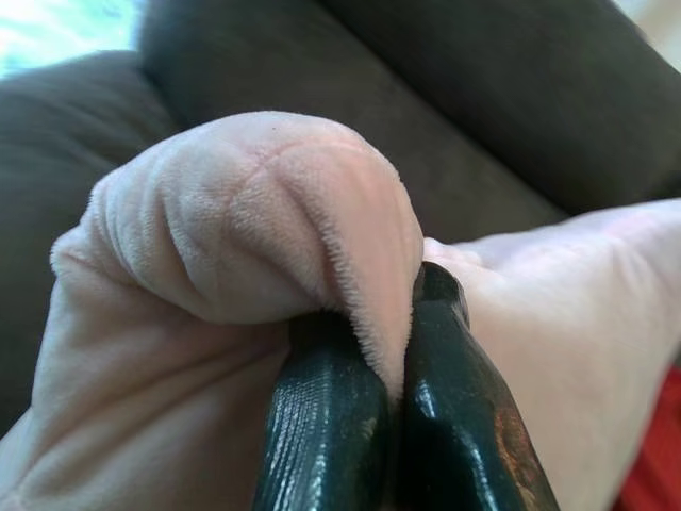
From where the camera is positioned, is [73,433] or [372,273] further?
[73,433]

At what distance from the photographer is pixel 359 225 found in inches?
2.49

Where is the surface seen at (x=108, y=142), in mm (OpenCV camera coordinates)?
(-215, -99, 389)

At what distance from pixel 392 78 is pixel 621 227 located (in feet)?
1.13

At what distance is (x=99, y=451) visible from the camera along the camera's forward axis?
0.296 feet

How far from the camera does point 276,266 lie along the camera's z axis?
64 millimetres

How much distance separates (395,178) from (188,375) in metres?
0.06

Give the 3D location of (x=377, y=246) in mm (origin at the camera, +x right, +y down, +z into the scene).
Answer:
(5, -1, 64)

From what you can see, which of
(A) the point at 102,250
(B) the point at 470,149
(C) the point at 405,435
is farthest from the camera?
(B) the point at 470,149

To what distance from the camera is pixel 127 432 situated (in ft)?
0.30

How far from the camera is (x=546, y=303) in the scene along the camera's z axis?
13.6 cm

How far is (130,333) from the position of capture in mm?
92

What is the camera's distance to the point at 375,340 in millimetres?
60

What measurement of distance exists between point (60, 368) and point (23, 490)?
0.03m

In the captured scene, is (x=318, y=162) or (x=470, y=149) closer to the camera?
(x=318, y=162)

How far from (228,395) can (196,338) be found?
15 millimetres

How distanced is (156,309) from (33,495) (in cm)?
4.6

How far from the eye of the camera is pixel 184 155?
7.1 centimetres

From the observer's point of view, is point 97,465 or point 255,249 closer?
point 255,249

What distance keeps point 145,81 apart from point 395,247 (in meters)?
0.50

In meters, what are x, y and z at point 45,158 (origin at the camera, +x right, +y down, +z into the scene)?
(-0.232, -0.072, 0.330)

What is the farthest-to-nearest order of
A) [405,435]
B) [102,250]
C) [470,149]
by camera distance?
[470,149], [102,250], [405,435]

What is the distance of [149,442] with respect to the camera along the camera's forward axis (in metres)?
0.09
